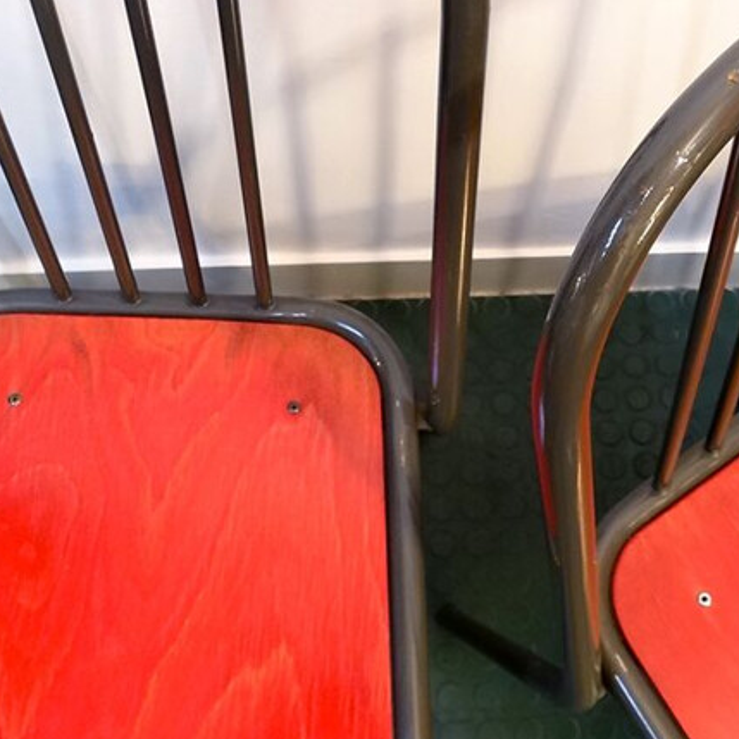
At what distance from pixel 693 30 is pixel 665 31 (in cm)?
2

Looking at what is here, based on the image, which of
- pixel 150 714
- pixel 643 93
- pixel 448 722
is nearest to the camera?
pixel 150 714

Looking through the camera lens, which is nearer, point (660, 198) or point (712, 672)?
point (660, 198)

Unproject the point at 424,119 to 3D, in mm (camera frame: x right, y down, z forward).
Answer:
(49, -218, 925)

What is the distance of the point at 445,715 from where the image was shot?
1.06 metres

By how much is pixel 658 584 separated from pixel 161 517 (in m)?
0.33

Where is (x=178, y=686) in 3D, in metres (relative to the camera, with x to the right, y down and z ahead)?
(-0.11, 0.19, 0.66)

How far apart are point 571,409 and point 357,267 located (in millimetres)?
660

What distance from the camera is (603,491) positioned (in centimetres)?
114

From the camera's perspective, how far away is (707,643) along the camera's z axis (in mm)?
687

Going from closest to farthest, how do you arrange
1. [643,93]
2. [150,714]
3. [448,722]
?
[150,714], [643,93], [448,722]

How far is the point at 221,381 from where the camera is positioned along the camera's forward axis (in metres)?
0.76

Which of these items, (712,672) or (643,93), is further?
(643,93)

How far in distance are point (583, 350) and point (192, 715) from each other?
342mm

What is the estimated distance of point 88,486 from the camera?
2.37 feet

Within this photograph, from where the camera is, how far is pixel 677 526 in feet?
2.36

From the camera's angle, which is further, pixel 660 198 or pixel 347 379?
pixel 347 379

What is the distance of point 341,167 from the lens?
3.23 feet

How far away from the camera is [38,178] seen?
3.23ft

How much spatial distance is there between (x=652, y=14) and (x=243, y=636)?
0.55m

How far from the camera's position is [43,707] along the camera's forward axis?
25.7 inches

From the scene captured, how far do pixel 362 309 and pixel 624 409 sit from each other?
12.3 inches

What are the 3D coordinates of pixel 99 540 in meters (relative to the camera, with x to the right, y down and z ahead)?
(-0.17, 0.11, 0.71)
